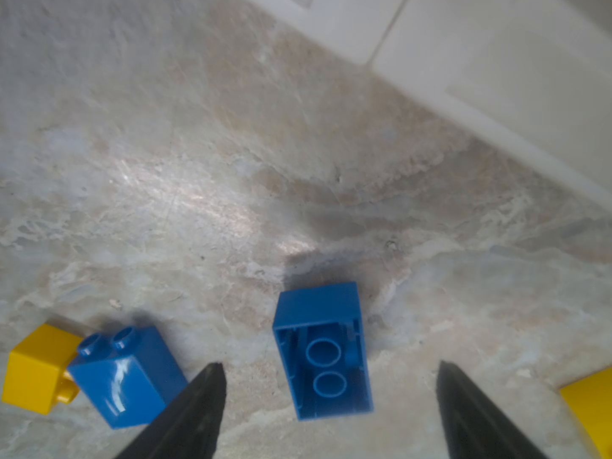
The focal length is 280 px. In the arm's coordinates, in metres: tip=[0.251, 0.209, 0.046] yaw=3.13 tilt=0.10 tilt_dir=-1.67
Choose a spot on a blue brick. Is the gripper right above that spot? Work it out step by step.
Blue brick: pixel (317, 321)
Spot straight below the gripper: (329, 348)
Offset right in the image ≈ -0.004 m
Offset up in the image ≈ 0.013 m
Image right, in the arm's axes = (cos(yaw), sin(yaw)) = (cos(3.13), sin(3.13)) = (-1.000, 0.012)
Image up, in the arm's axes = (-sin(yaw), cos(yaw)) = (-0.012, -1.000)
Move = offset right × image right + offset up × image up = -0.004 × (-1.000, 0.012) + 0.013 × (-0.012, -1.000) = (0.004, -0.013) m
Goal = tip + move = (0.251, 0.209) + (0.004, -0.013) = (0.255, 0.196) m
Distance to move = √(0.004² + (-0.013)²) = 0.014 m
Lined up (within 0.02 m)? 0.014 < 0.02, so yes
